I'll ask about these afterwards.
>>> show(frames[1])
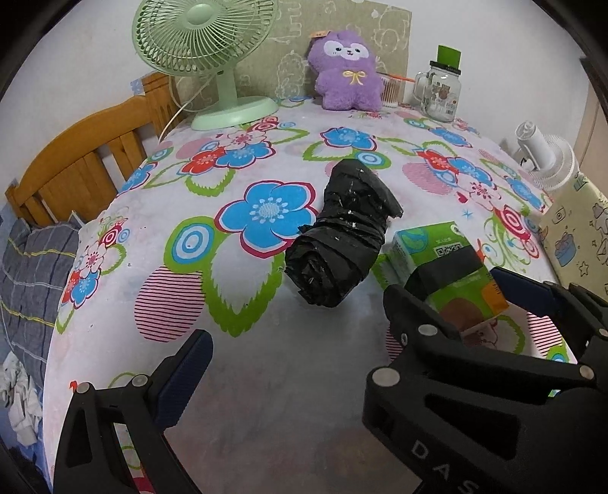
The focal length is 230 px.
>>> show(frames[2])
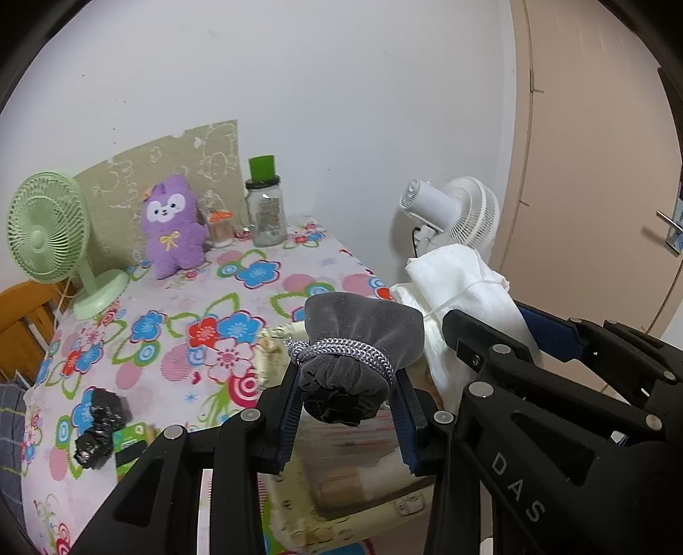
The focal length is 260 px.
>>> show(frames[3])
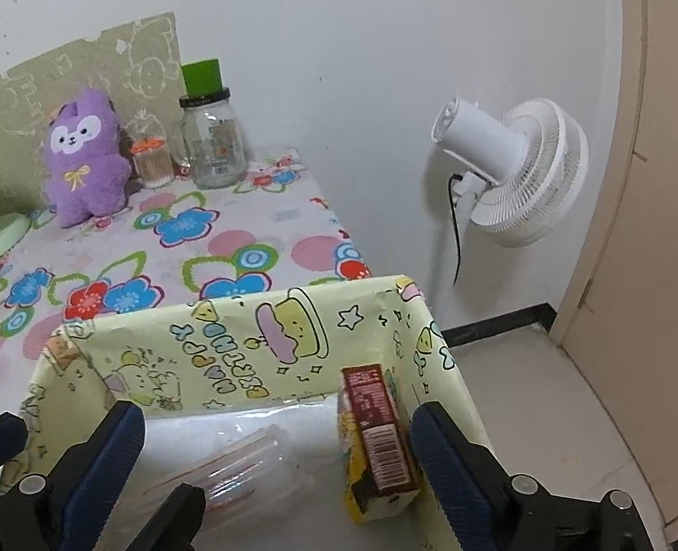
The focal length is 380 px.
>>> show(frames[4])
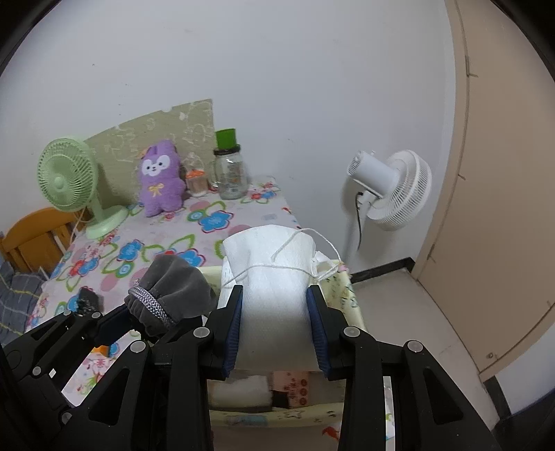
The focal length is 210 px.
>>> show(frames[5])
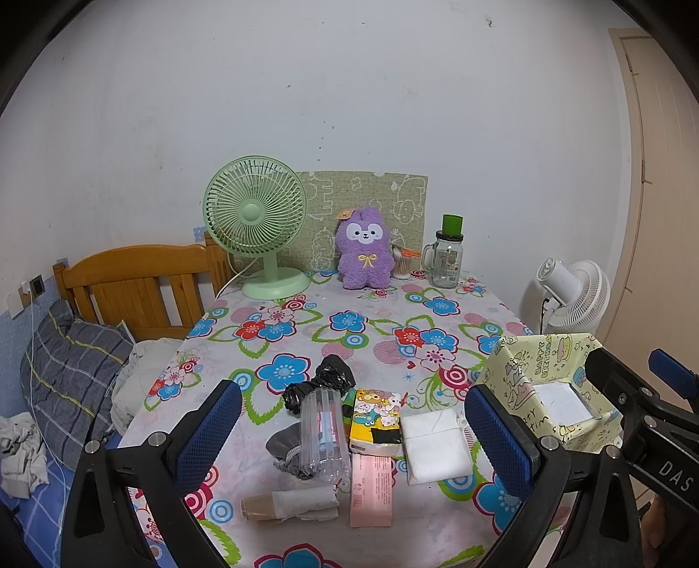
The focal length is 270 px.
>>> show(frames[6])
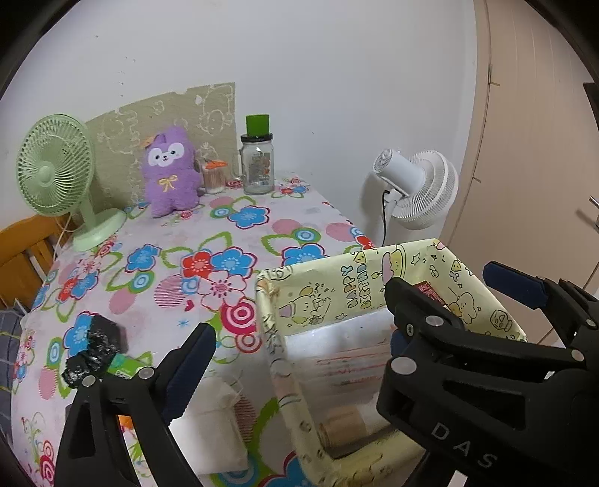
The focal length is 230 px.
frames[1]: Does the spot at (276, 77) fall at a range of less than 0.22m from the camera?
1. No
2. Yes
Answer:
1
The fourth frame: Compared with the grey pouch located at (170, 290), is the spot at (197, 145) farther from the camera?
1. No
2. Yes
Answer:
2
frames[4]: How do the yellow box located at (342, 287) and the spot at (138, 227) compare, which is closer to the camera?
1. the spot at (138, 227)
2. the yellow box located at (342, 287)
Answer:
2
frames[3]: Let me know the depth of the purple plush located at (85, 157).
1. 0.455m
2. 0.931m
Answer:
1
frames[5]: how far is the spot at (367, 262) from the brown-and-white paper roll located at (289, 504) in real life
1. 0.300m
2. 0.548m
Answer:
2
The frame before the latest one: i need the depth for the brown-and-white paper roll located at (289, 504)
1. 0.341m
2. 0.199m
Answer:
2
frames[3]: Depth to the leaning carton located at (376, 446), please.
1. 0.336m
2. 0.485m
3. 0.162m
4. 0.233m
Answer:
3
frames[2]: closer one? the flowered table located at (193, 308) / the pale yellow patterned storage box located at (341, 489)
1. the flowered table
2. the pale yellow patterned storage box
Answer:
2
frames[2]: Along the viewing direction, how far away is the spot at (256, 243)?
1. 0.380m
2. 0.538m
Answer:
2
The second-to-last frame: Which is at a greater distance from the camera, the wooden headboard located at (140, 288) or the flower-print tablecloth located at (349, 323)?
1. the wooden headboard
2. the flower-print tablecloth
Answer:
1
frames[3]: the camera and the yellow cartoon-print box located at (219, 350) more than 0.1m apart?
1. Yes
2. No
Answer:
1
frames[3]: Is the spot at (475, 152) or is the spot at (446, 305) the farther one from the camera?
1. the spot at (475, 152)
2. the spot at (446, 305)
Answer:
2
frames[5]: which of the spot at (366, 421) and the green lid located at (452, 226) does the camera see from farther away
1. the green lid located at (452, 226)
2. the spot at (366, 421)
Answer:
1
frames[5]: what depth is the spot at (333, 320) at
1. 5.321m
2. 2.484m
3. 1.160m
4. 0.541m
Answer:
4
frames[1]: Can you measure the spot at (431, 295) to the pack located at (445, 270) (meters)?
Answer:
0.018m
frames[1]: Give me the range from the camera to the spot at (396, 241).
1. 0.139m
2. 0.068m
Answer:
1
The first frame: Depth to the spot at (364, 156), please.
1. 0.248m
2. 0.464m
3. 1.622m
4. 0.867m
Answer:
1
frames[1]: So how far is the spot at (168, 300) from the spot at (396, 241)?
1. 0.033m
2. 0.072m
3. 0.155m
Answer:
3
